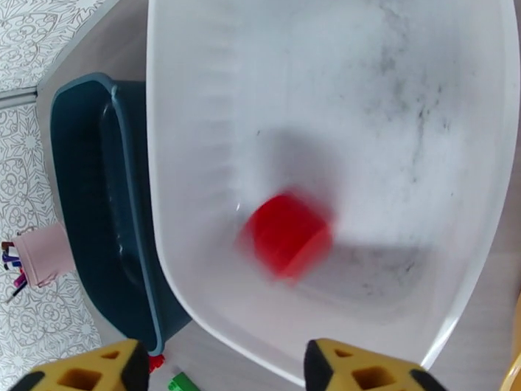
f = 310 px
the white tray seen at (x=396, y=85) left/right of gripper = right
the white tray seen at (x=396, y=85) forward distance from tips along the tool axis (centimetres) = 8.0
